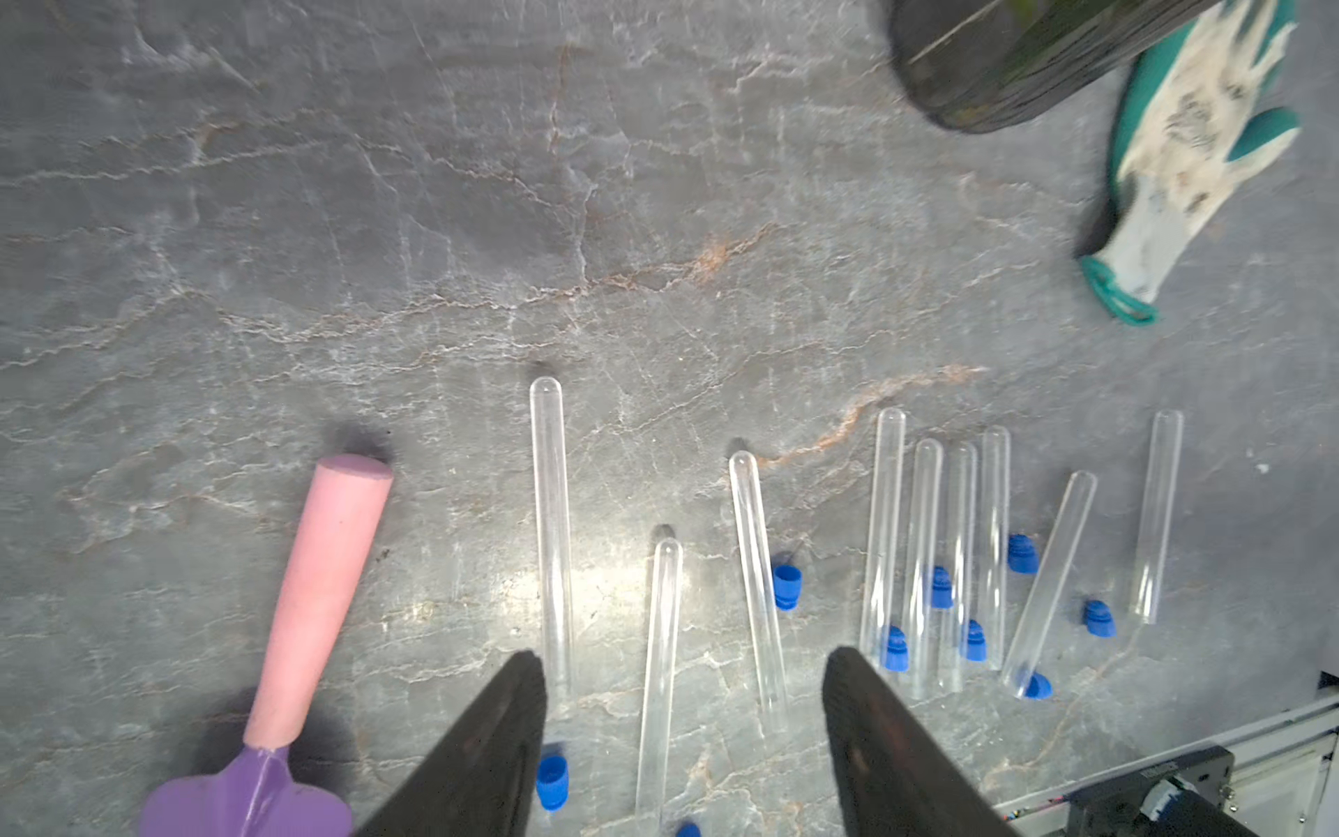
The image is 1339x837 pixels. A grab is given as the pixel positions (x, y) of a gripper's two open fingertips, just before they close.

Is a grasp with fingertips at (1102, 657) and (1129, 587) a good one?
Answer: No

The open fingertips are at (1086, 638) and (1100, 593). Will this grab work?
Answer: Yes

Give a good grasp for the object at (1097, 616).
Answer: [[1090, 647], [1095, 585]]

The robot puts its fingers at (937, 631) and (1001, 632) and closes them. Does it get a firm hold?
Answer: Yes

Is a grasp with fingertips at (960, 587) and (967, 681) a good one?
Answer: No

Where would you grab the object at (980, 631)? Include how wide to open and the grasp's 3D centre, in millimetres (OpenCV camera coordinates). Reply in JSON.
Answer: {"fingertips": [[949, 645], [990, 626]], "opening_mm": 34, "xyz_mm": [192, 136, 306]}

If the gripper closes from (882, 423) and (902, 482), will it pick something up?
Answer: No

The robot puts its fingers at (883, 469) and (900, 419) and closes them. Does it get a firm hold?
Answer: No

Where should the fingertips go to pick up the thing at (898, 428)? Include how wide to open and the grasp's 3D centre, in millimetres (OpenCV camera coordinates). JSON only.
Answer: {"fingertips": [[862, 477], [922, 464]], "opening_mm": 42, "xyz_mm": [125, 31, 269]}

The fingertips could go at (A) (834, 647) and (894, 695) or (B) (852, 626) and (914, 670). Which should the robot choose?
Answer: B

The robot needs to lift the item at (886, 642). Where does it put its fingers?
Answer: [[865, 629], [914, 649]]

